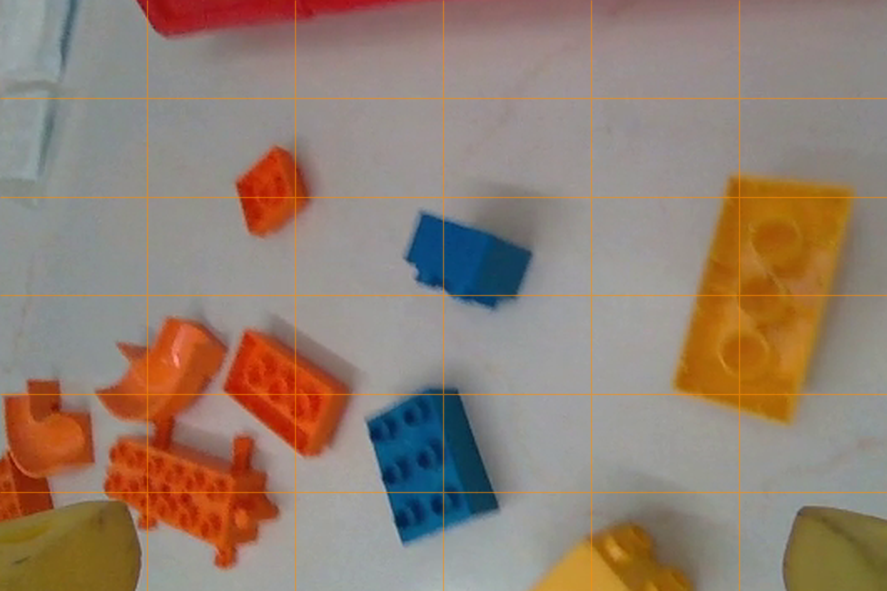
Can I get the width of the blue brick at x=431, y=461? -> 3.6 centimeters
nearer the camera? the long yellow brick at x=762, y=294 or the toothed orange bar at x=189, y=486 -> The long yellow brick
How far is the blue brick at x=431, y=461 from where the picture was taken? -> 22.4 centimeters
